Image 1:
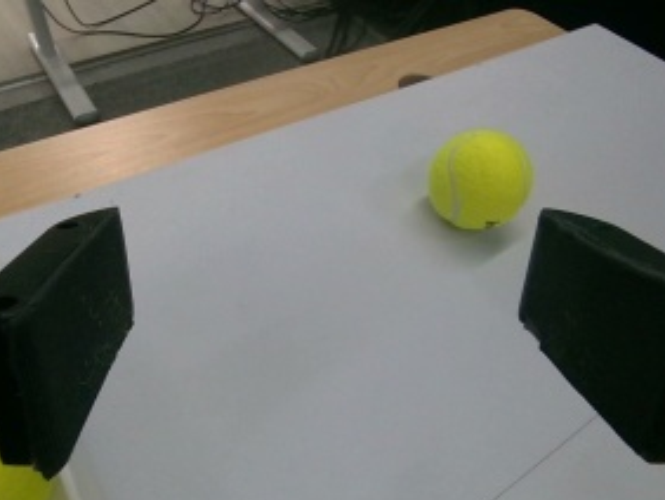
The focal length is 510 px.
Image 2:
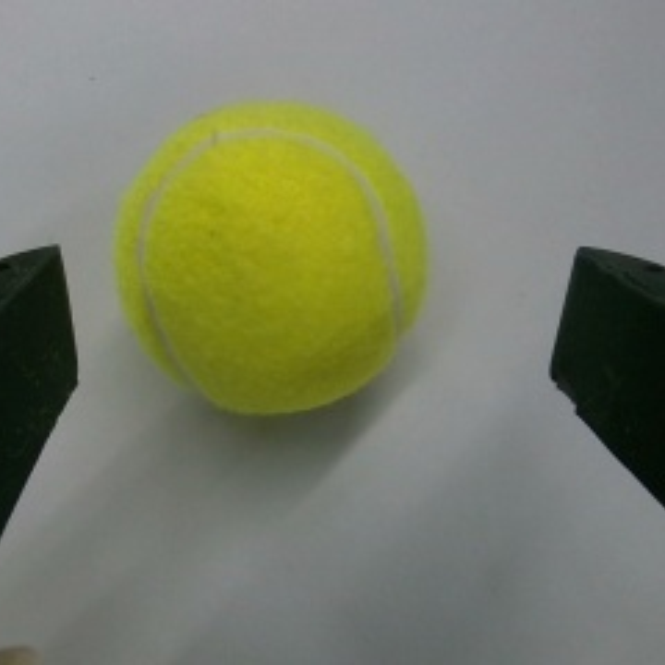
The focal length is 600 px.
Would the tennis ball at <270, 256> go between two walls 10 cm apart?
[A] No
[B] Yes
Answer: [B]
